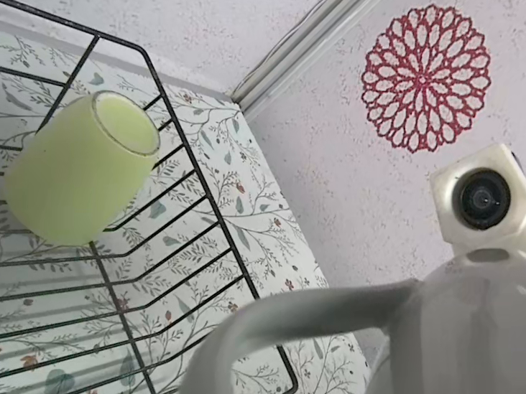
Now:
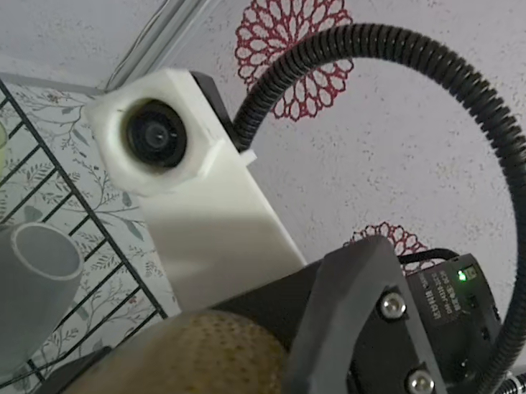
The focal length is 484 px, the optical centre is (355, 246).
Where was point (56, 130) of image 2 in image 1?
[188, 129]
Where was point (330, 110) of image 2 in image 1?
[450, 146]
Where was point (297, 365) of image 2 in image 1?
moved
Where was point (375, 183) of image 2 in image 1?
hidden
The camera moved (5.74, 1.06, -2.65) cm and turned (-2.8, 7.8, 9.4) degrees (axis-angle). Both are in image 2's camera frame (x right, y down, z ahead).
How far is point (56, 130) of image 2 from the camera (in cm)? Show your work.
Same point in image 1: (188, 129)
Lens distortion: small, but non-square pixels can throw off triangulation
Depth by eye ≈ 65.2 cm
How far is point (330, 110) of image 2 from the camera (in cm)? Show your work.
Same point in image 1: (450, 146)
Lens distortion: small, but non-square pixels can throw off triangulation
Depth by eye ≈ 76.4 cm
